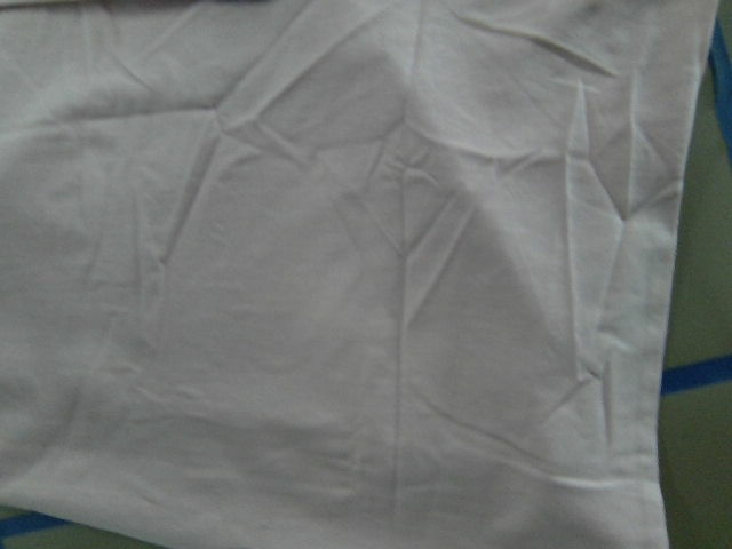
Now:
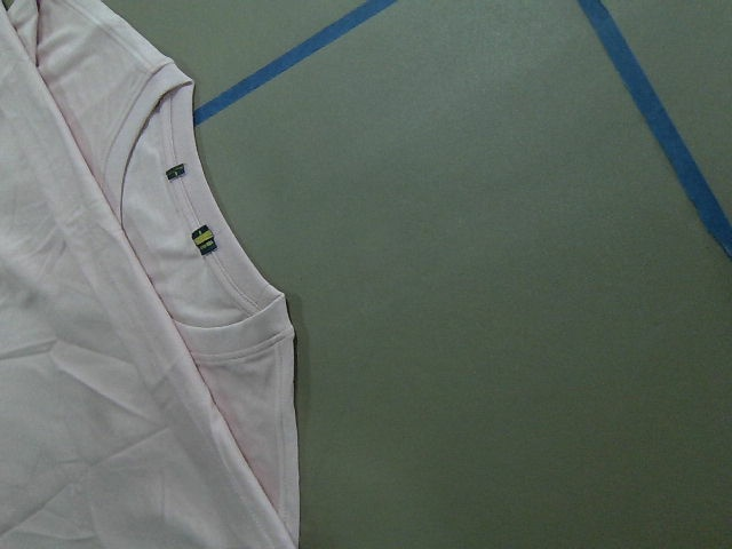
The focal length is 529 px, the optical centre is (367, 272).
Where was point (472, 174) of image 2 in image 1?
out of view
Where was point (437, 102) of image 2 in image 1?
out of view
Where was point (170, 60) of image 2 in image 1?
out of view
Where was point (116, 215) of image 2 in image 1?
out of view
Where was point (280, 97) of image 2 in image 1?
out of view
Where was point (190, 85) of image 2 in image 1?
out of view
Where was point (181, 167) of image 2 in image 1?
out of view
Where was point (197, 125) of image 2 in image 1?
out of view
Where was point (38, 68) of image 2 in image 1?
out of view
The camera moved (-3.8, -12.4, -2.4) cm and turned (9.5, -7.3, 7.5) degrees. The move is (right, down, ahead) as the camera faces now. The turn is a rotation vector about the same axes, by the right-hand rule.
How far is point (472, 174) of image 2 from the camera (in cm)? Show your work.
Same point in image 1: out of view, so can't triangulate
Estimated depth ≈ 27.7 cm
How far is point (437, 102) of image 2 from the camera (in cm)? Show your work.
Same point in image 1: out of view, so can't triangulate
Estimated depth ≈ 28.6 cm
